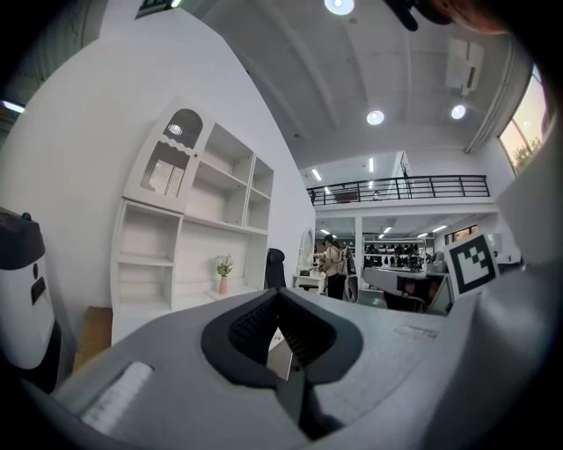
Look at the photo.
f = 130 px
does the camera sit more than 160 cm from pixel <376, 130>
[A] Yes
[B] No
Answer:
A
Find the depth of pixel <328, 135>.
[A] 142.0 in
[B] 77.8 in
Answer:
A
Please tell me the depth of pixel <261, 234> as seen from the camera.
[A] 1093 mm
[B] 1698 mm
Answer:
A
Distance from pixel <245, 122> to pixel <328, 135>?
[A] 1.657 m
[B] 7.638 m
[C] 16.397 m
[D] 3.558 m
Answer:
D
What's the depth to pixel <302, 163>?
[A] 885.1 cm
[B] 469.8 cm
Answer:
B
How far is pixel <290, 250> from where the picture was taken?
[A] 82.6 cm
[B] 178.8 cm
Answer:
B
